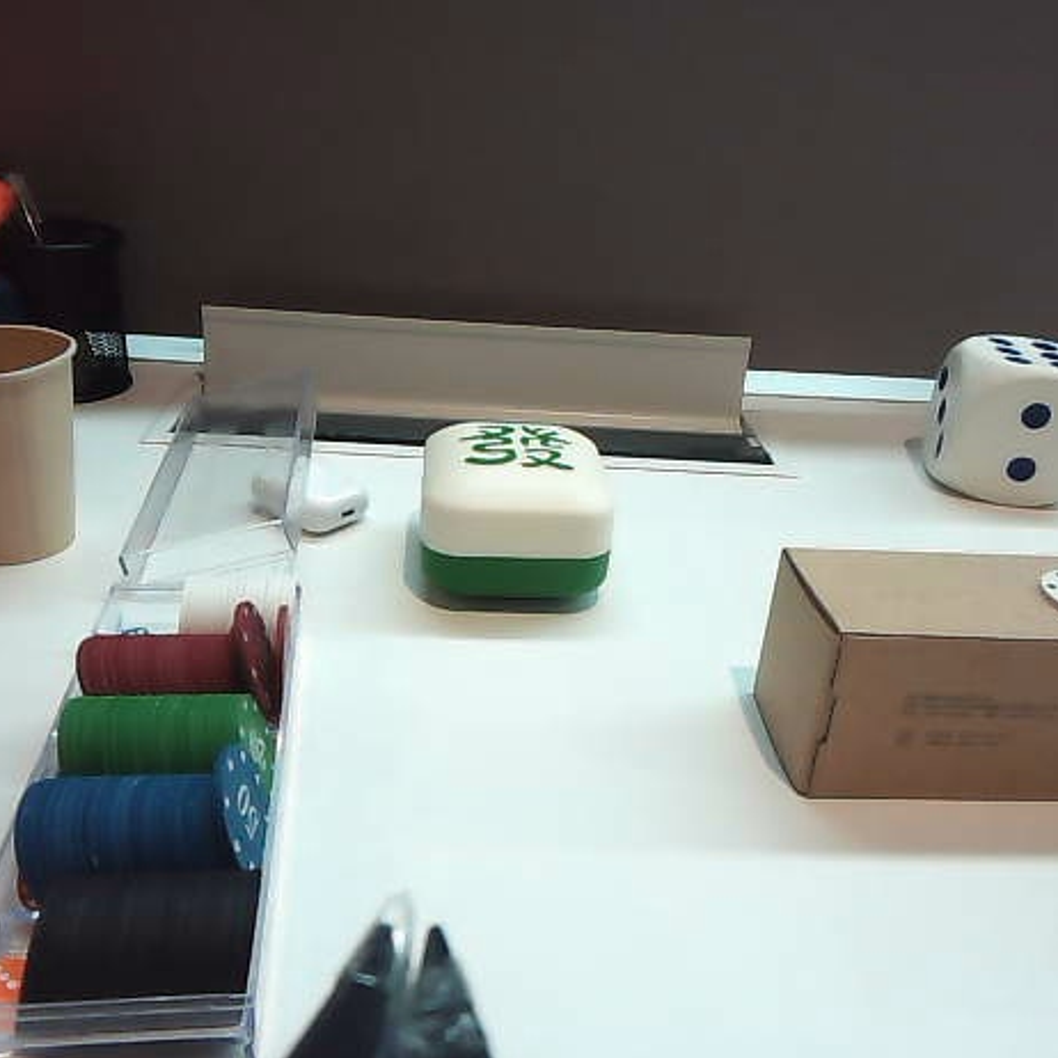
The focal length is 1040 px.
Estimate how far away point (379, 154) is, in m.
0.673
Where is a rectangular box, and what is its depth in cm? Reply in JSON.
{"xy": [921, 674], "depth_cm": 34.8}
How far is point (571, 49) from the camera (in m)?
0.645
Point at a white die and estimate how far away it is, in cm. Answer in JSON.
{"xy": [1022, 401], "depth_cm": 58.6}
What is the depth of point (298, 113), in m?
0.659
